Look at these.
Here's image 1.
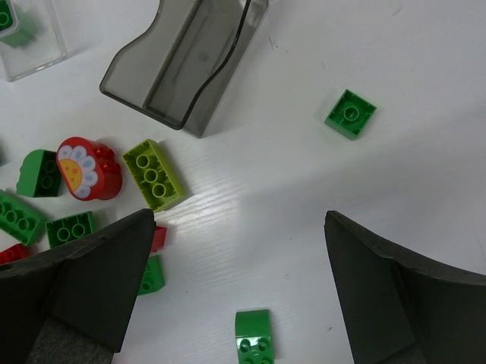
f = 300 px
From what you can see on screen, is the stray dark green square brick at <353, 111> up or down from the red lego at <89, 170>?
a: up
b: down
a

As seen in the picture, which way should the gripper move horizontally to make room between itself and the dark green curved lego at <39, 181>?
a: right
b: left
a

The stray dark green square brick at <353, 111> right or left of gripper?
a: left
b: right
b

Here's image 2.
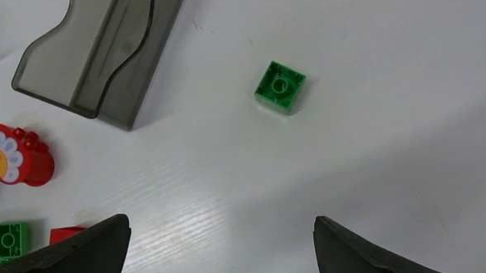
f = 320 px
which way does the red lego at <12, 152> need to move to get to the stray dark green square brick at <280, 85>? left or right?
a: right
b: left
a

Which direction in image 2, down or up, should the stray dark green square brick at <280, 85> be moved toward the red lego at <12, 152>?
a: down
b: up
a

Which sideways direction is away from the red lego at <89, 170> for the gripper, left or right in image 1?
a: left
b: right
b

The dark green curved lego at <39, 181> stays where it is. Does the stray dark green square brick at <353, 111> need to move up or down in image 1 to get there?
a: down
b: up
a

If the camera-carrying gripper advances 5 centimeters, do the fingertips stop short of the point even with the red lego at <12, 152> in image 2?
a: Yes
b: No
a

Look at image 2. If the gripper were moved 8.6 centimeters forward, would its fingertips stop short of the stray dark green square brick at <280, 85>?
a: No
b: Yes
b

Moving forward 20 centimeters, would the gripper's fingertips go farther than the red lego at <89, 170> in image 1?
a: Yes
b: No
a

